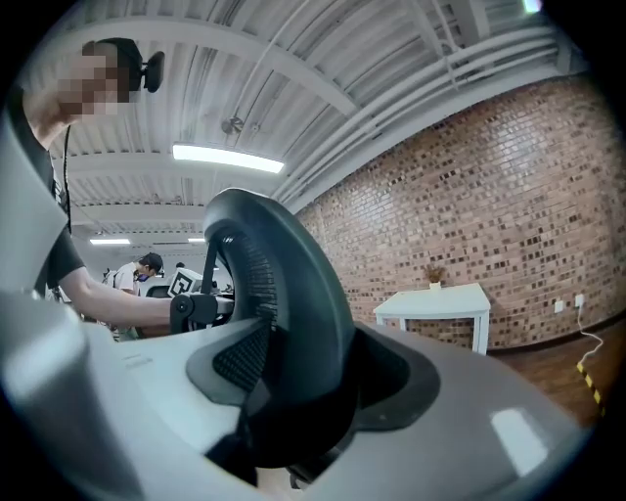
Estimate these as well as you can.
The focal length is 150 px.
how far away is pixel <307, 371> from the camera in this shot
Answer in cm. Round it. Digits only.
8
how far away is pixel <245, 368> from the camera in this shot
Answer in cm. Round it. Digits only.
7
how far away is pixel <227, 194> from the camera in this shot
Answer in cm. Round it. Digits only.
11
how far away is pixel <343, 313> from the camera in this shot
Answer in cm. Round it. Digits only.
8
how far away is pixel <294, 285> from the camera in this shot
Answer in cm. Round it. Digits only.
8
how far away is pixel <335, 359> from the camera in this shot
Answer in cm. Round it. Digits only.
7
